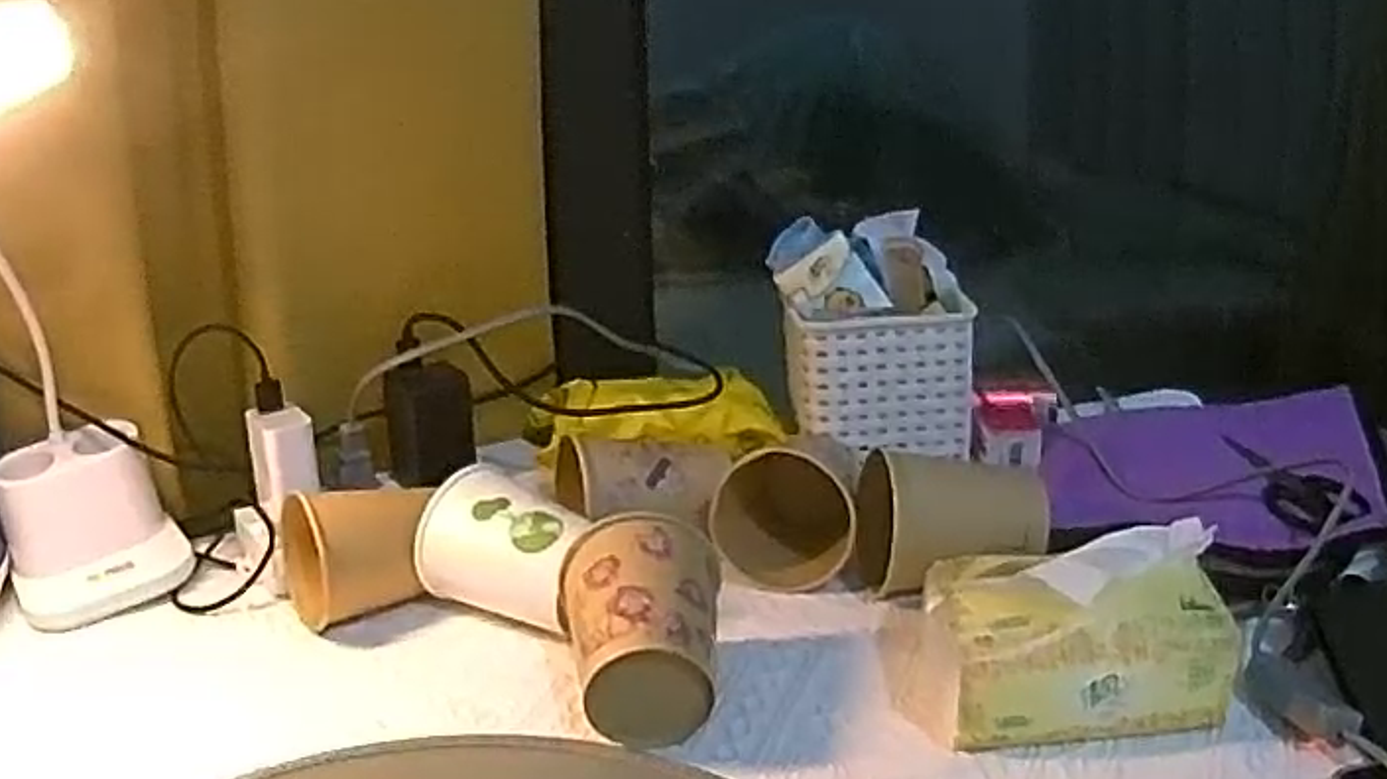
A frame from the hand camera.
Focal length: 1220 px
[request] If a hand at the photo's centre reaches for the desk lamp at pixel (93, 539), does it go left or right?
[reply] Left
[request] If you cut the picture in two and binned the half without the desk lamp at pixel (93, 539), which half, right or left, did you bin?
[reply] Right
